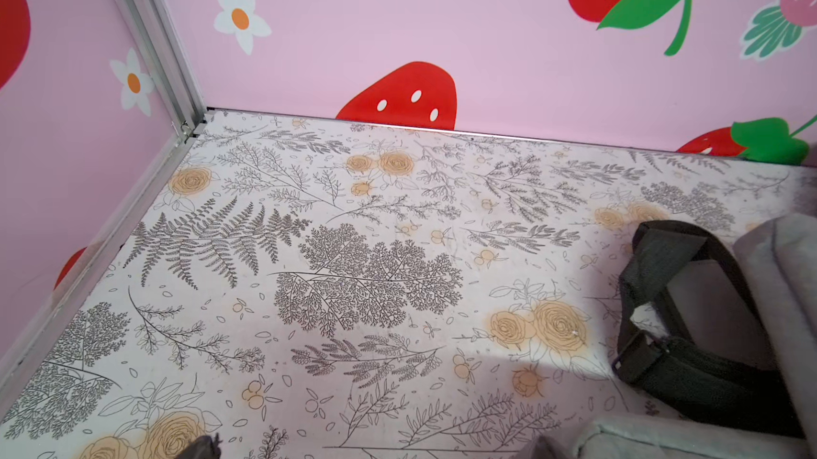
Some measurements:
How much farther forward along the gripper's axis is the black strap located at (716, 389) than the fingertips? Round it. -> 7 cm
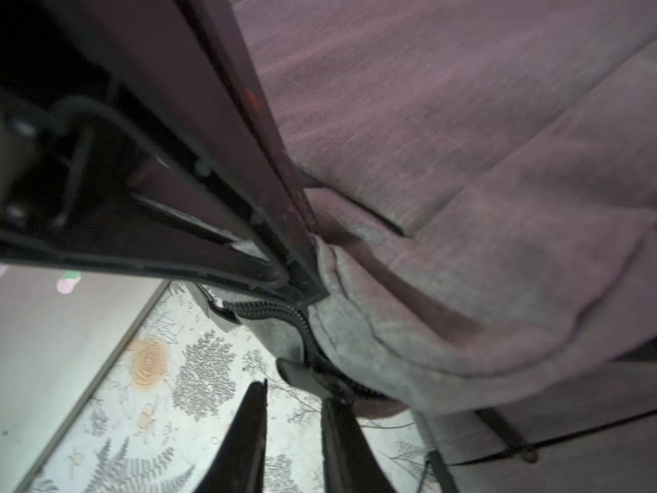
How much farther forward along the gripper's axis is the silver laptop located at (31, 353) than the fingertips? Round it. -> 14 cm
